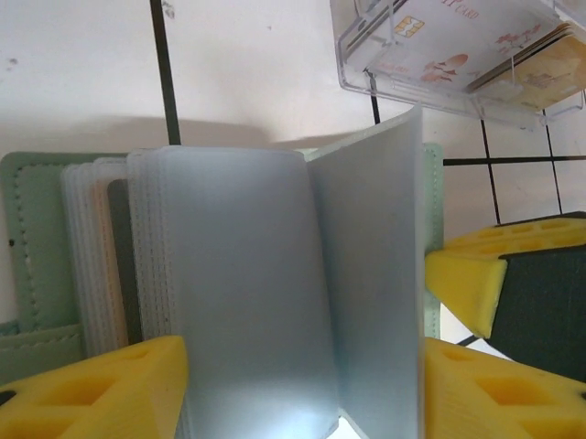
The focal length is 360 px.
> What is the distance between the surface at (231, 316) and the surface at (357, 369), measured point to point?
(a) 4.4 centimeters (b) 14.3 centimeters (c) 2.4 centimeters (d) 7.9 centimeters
a
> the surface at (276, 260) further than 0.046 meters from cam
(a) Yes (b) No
a
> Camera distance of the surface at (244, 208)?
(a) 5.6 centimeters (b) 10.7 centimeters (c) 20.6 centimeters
b
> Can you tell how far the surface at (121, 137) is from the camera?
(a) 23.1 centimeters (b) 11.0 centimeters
b
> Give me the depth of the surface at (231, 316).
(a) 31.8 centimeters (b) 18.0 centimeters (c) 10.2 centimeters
c
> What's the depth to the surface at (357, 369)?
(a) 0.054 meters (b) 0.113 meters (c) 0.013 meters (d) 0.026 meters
b
